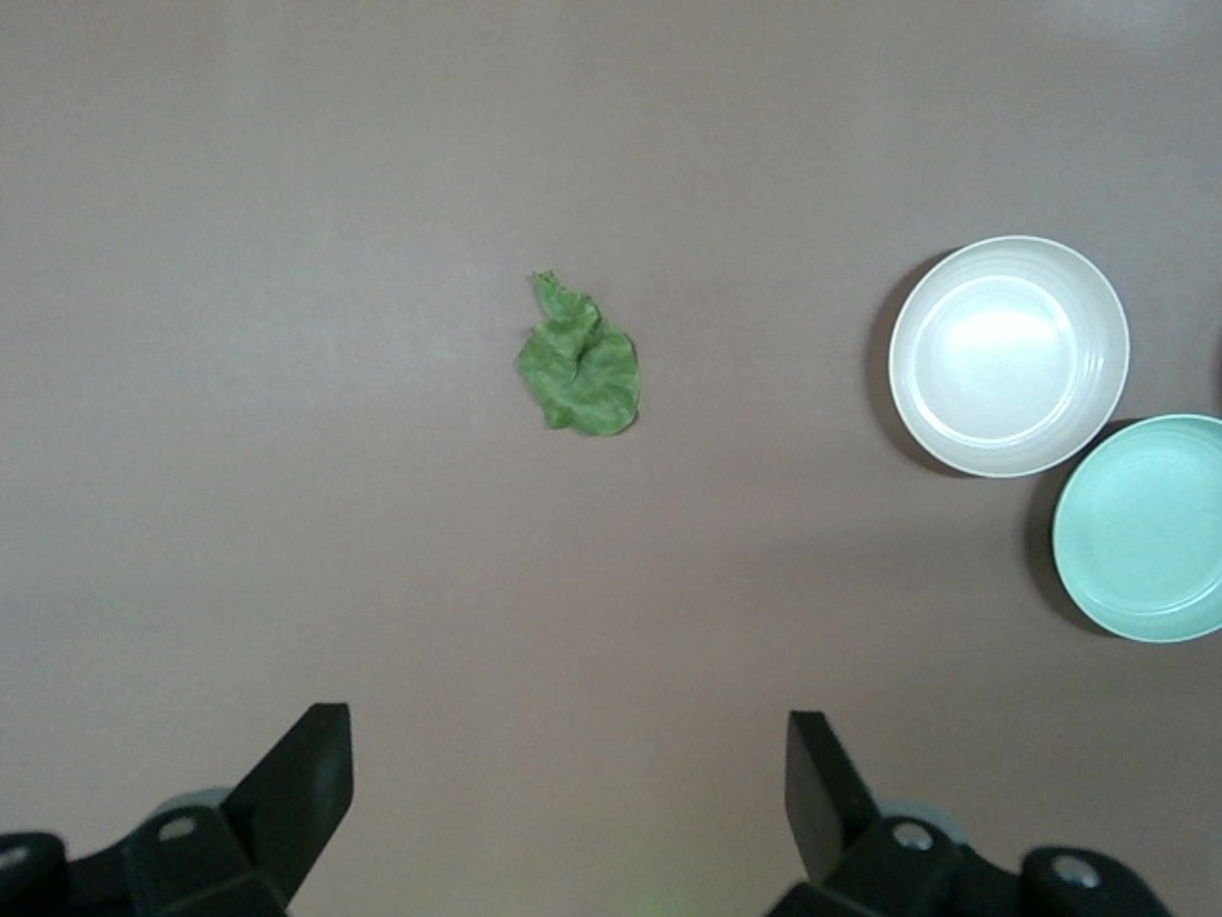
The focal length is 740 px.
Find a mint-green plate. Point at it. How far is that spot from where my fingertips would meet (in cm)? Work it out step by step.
Where the fingertips would meet: at (570, 746), depth ≈ 16.4 cm
Mint-green plate: at (1148, 528), depth ≈ 64.2 cm
Forward = object depth − fingertip depth = 64.2 − 16.4 = 47.8 cm
Right of the fingertips ≈ 47.5 cm
Down from the fingertips ≈ -0.9 cm
Distance = √(forward² + right² + down²) = √(47.8² + 47.5² + (-0.9)²) = 67.4 cm
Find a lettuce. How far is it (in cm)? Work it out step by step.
Pixel: (581, 363)
Edges: (570, 428), (593, 300)
Apparent size = √((593 − 570)² + (428 − 300)²) = 130 px
Actual size ≈ 11.0 cm
Distance from the camera = focal length × actual size / apparent size = 740 × 11.0 / 130 = 62.6 cm
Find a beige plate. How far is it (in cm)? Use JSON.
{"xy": [1009, 354], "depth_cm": 61.9}
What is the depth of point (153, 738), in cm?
68.9
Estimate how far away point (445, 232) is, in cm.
62.5
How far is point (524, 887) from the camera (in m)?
0.702
